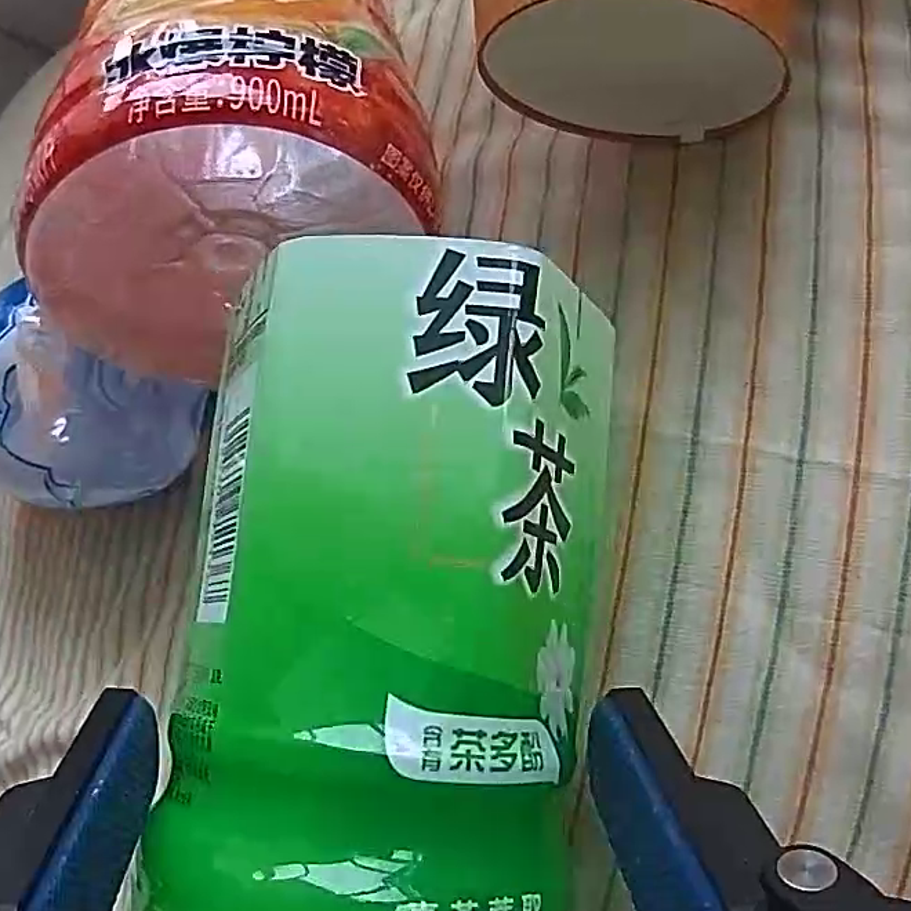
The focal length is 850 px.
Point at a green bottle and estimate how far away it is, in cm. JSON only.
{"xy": [354, 877], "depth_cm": 9.1}
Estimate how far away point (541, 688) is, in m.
0.10
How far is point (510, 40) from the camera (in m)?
0.12
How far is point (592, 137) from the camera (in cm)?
14.7
